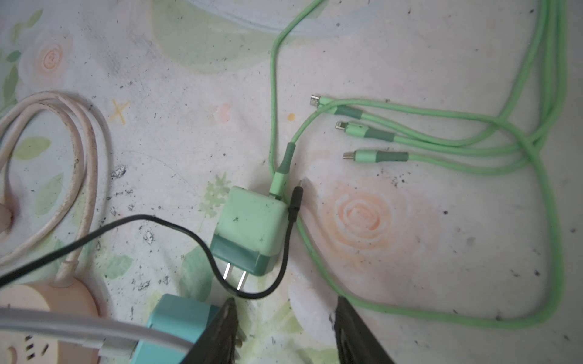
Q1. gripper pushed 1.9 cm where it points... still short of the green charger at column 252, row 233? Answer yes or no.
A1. yes

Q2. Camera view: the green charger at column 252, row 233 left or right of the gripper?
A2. left

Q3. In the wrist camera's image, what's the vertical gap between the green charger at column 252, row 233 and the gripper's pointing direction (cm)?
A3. up by 1.0

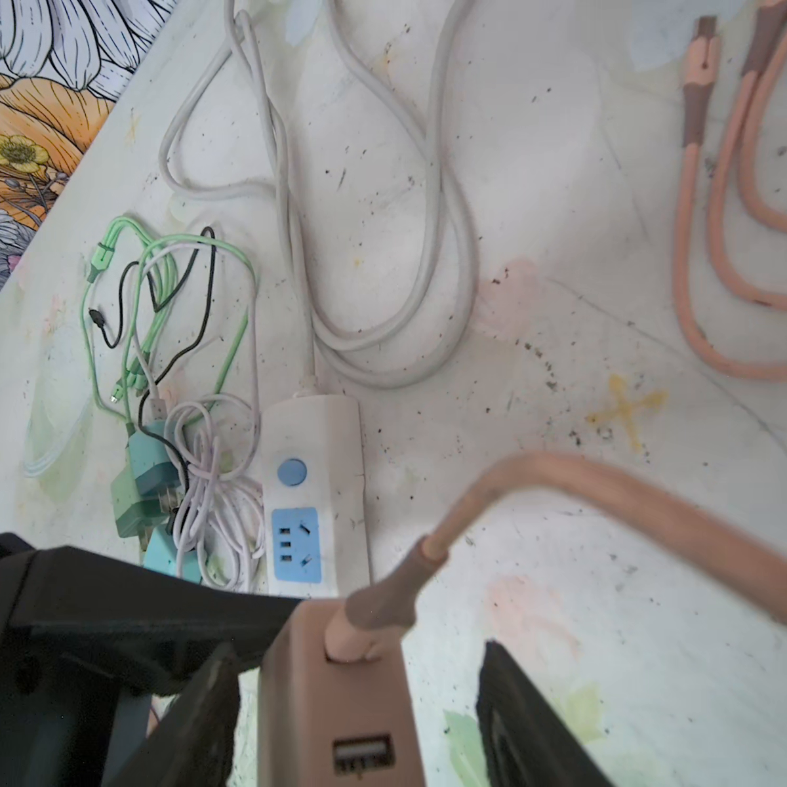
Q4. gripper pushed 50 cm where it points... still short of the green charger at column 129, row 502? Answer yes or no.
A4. no

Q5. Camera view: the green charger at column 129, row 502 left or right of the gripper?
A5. left

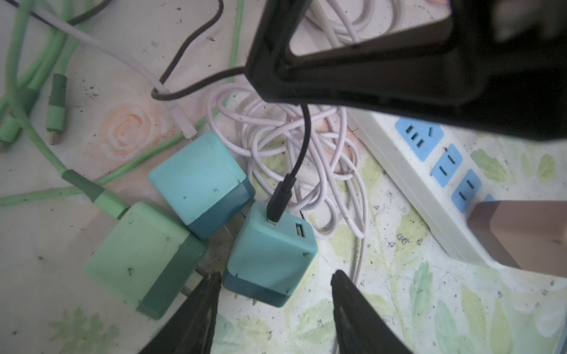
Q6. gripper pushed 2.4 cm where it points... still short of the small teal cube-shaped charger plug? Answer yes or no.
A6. no

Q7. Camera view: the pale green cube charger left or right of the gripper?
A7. left

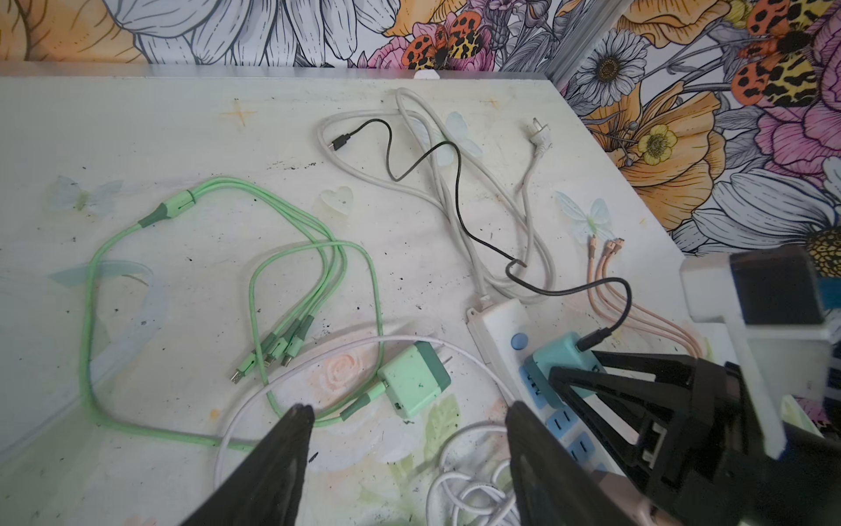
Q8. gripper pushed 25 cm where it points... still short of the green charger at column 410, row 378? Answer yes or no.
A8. no

